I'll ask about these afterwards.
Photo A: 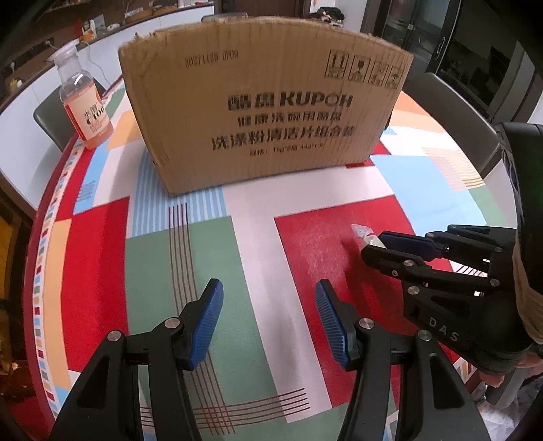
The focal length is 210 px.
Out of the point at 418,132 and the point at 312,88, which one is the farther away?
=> Of the pair the point at 418,132 and the point at 312,88, the one farther out is the point at 418,132.
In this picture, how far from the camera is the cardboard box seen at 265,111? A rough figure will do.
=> The cardboard box seen at 265,111 lies at roughly 14 cm from the camera.
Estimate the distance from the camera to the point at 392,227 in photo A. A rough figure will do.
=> Seen from the camera, the point at 392,227 in photo A lies at a depth of 19 cm.
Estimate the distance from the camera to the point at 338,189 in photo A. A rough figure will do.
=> From where the picture was taken, the point at 338,189 in photo A is about 21 cm away.
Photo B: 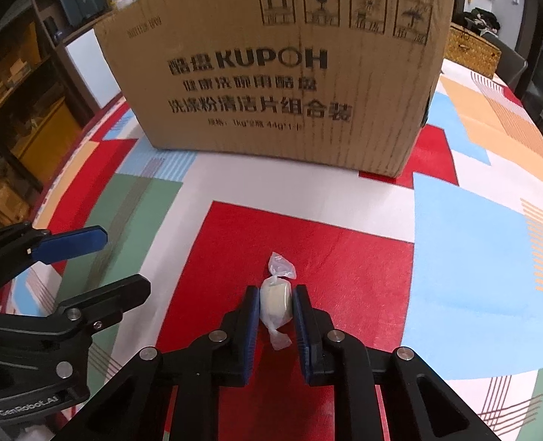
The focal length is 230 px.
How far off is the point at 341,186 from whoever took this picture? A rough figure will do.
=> The point at 341,186 has a depth from the camera of 17 cm.
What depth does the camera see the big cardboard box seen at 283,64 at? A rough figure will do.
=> Measured from the camera, the big cardboard box seen at 283,64 is 11 cm away.
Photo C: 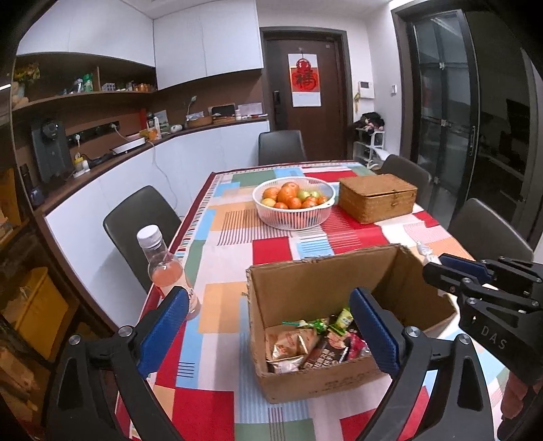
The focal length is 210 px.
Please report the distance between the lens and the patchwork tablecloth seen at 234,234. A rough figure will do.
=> Relative to the camera, the patchwork tablecloth seen at 234,234 sits at a depth of 60 cm.
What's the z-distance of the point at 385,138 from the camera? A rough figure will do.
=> The point at 385,138 has a depth from the camera of 184 cm.
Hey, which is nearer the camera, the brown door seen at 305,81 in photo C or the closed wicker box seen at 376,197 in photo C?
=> Of the brown door seen at 305,81 in photo C and the closed wicker box seen at 376,197 in photo C, the one in front from the camera's view is the closed wicker box.
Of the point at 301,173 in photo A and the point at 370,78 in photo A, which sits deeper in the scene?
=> Between the point at 301,173 in photo A and the point at 370,78 in photo A, the more distant from the lens is the point at 301,173 in photo A.
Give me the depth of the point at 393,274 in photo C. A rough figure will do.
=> Looking through the camera, the point at 393,274 in photo C is about 29 cm away.
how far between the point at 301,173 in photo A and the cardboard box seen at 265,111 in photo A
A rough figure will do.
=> The distance from the point at 301,173 in photo A to the cardboard box seen at 265,111 in photo A is 9 cm.
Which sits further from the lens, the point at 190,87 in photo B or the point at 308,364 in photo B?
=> Checking the point at 308,364 in photo B against the point at 190,87 in photo B, the farther from the camera turns out to be the point at 190,87 in photo B.
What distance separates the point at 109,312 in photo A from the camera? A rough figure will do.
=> The depth at the point at 109,312 in photo A is 14 cm.
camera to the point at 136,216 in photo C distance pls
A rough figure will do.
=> From where the picture was taken, the point at 136,216 in photo C is about 72 cm away.
